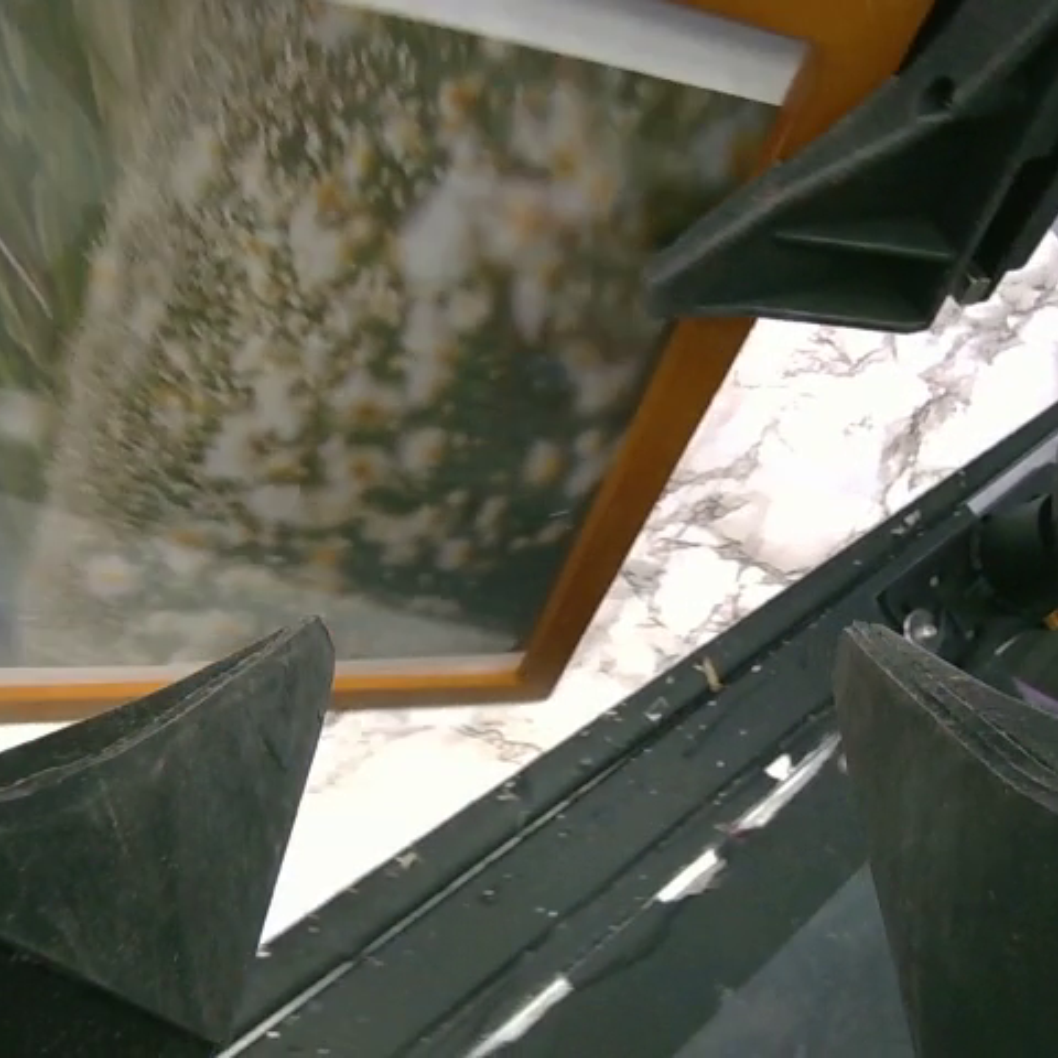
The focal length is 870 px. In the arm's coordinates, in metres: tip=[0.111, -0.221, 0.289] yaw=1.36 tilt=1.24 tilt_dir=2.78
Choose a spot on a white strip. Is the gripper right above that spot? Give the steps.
White strip: pixel (657, 38)
Spot straight below the gripper: (375, 766)
Error right in the picture ~ 0.010 m
Error up in the picture ~ 0.127 m
Picture right, in the arm's axes = (cos(yaw), sin(yaw)) = (cos(1.36), sin(1.36)) = (0.209, 0.978)
Picture up, in the arm's axes = (-sin(yaw), cos(yaw)) = (-0.978, 0.209)
Move = error right * picture right + error up * picture up = 0.010 * (0.209, 0.978) + 0.127 * (-0.978, 0.209) = (-0.122, 0.036) m
Target = tip + move = (0.111, -0.221) + (-0.122, 0.036) = (-0.011, -0.185) m
Distance to move = sqrt((-0.122)**2 + 0.036**2) = 0.127 m
Lined up (within 0.02 m)? 0.127 >= 0.02, so no
